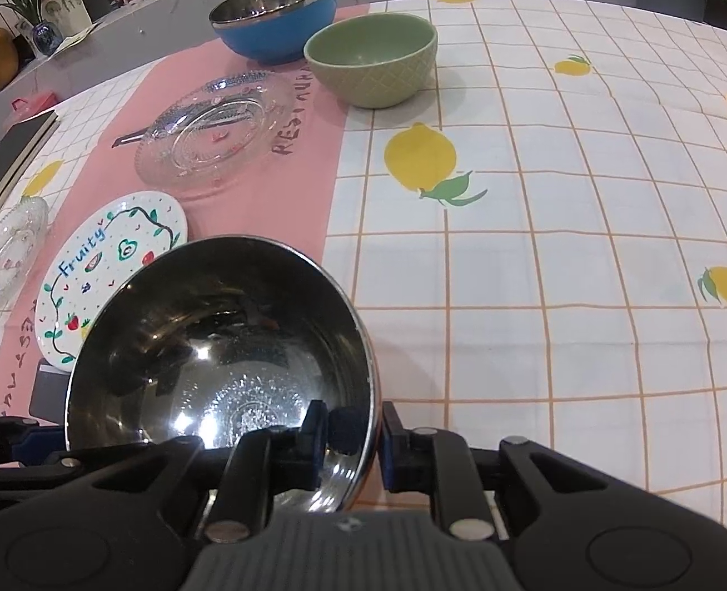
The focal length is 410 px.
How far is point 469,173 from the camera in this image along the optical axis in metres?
0.252

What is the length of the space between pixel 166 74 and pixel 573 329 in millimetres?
519

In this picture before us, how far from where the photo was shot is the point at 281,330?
0.157 metres

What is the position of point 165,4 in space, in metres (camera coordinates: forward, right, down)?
(1.140, -0.718, -1.093)

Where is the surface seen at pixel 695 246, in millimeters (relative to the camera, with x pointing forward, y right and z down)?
(198, 208, -33)

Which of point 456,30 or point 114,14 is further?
point 114,14

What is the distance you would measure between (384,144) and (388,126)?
2.0cm

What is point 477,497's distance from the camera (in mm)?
64

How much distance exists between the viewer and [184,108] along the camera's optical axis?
360 mm

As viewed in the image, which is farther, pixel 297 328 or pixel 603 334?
pixel 603 334

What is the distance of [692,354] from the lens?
0.169 metres

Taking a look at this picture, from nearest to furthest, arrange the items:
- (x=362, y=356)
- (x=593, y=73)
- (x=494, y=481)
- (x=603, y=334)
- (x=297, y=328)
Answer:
(x=494, y=481) < (x=362, y=356) < (x=297, y=328) < (x=603, y=334) < (x=593, y=73)

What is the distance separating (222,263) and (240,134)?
0.211 m

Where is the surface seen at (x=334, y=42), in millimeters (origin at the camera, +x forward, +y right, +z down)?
(293, -22, -205)

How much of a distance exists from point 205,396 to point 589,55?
1.372 feet

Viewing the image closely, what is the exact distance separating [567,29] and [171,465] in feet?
1.591

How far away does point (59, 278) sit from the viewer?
0.268m

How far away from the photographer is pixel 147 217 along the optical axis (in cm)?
27.9

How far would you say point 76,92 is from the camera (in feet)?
4.693

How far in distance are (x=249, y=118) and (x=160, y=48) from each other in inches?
57.96

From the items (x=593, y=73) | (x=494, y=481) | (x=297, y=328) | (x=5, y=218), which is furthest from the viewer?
(x=5, y=218)

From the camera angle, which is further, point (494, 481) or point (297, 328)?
point (297, 328)

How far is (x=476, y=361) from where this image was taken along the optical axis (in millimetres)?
192
